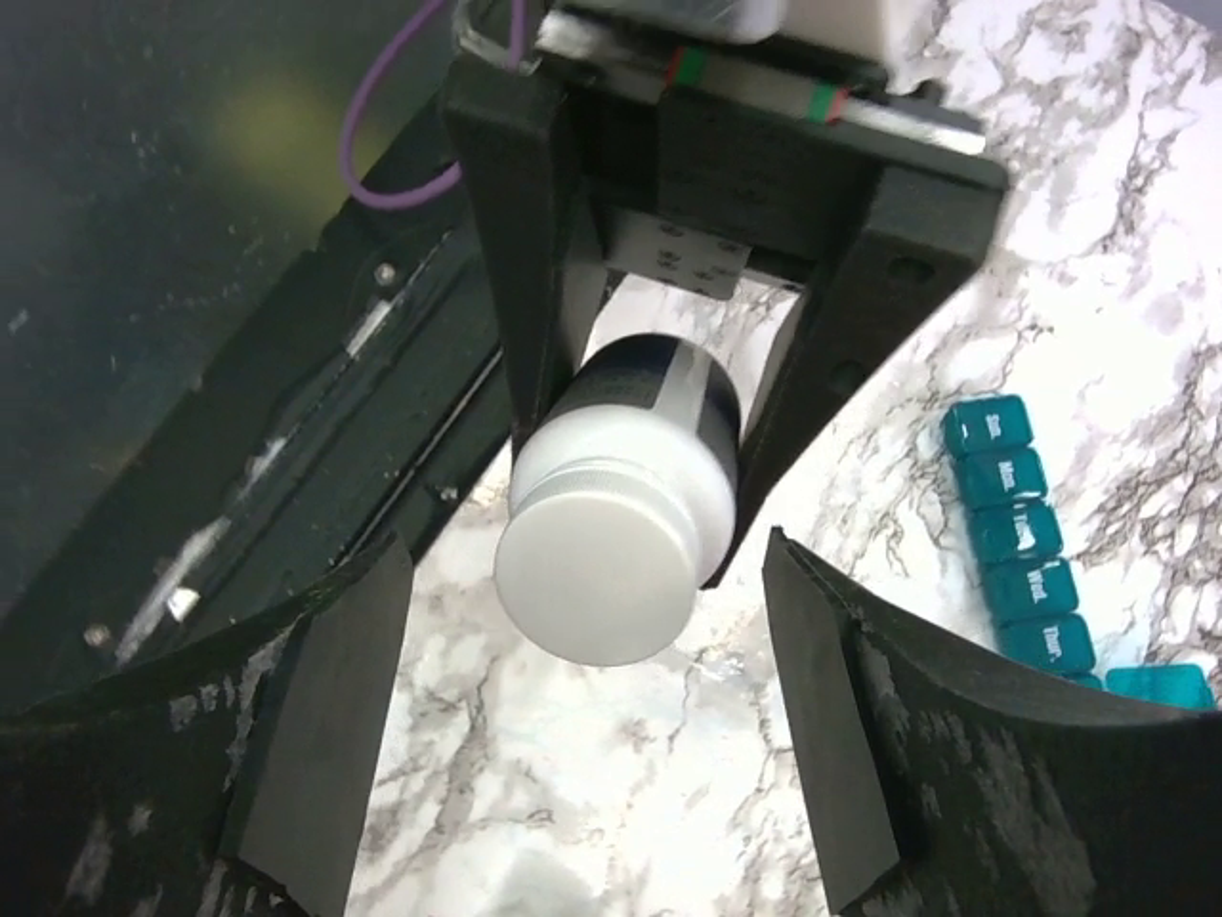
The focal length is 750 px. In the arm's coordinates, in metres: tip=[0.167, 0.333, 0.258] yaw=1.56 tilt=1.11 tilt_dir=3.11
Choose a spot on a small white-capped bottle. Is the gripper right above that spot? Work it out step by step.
Small white-capped bottle: at (625, 478)
Where the gripper would land: (585, 561)
Error right in the picture: about 0.007 m
Error up in the picture: about 0.015 m
Picture right, in the arm's axes = (cos(yaw), sin(yaw)) = (cos(1.56), sin(1.56)) = (0.011, 1.000)
Picture up, in the arm's axes = (-sin(yaw), cos(yaw)) = (-1.000, 0.011)
Move = error right * picture right + error up * picture up = 0.007 * (0.011, 1.000) + 0.015 * (-1.000, 0.011) = (-0.015, 0.007) m
Target = tip + move = (0.167, 0.333) + (-0.015, 0.007) = (0.152, 0.340) m
Length of the move = sqrt((-0.015)^2 + 0.007^2) = 0.017 m
Lined up (within 0.02 m)? 0.017 < 0.02, so yes
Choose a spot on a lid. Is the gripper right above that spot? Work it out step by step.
Lid: at (596, 553)
Where the gripper would land: (585, 561)
Error right in the picture: about 0.002 m
Error up in the picture: about 0.001 m
Picture right, in the arm's axes = (cos(yaw), sin(yaw)) = (cos(1.56), sin(1.56)) = (0.011, 1.000)
Picture up, in the arm's axes = (-sin(yaw), cos(yaw)) = (-1.000, 0.011)
Move = error right * picture right + error up * picture up = 0.002 * (0.011, 1.000) + 0.001 * (-1.000, 0.011) = (-0.001, 0.002) m
Target = tip + move = (0.167, 0.333) + (-0.001, 0.002) = (0.166, 0.335) m
Length of the move = sqrt((-0.001)^2 + 0.002^2) = 0.002 m
Lined up (within 0.02 m)? 0.002 < 0.02, so yes
